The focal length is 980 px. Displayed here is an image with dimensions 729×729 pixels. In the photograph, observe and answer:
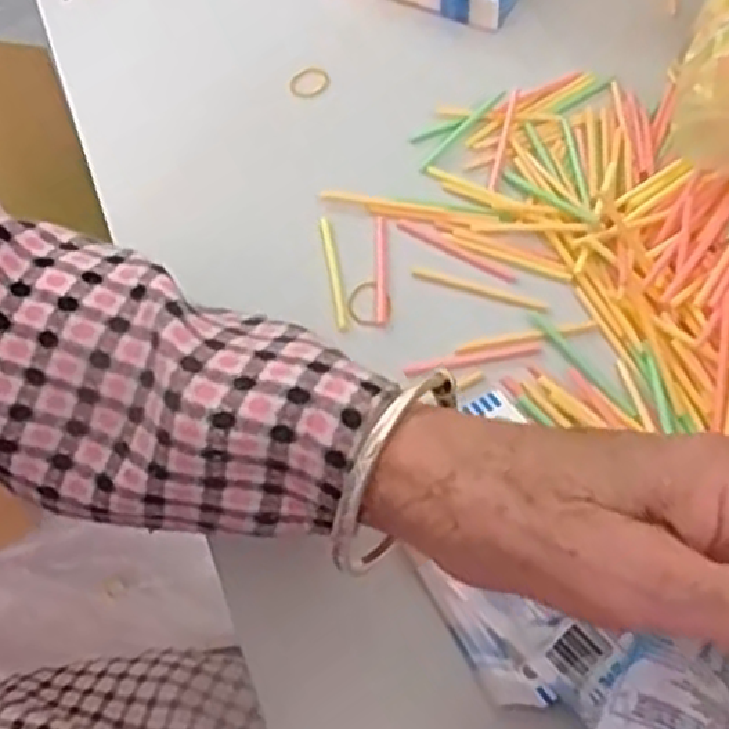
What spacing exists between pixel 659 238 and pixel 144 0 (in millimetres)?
326

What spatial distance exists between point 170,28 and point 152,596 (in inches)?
26.17

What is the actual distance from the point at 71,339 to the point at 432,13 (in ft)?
1.06

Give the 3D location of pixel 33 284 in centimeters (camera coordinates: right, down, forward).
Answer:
(-10.5, -2.6, 30.9)

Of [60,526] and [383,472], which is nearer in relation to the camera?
[383,472]

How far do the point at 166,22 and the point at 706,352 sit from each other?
354 millimetres

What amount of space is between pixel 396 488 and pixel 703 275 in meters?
0.22

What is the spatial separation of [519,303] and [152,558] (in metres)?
0.72

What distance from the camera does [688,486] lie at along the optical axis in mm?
235

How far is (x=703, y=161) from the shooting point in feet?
1.41

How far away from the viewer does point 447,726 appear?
1.137 ft

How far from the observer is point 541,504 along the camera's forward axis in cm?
23.8

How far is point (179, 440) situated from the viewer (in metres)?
0.28

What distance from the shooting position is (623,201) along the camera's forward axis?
17.78 inches

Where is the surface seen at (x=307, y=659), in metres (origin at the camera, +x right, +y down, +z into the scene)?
(-0.020, 0.104, 0.354)

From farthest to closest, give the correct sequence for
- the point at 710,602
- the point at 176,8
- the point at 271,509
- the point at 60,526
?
the point at 60,526, the point at 176,8, the point at 271,509, the point at 710,602

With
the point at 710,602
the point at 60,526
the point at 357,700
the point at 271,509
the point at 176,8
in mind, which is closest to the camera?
the point at 710,602

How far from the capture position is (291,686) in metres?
0.35

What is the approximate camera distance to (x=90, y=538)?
3.473 ft

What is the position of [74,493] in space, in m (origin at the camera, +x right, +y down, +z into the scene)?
(-0.092, 0.040, 0.312)

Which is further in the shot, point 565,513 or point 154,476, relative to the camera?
point 154,476

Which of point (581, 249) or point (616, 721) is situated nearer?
point (616, 721)

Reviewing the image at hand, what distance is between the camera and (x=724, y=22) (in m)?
0.46
